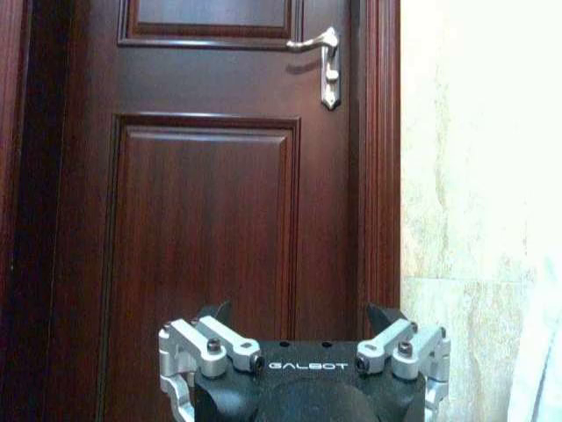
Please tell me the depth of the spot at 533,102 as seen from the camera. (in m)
0.560
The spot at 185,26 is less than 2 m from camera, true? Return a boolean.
true
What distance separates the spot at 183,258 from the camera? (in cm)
64.9
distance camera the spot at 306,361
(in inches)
5.4
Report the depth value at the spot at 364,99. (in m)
0.572
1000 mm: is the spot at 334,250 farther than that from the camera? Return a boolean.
false
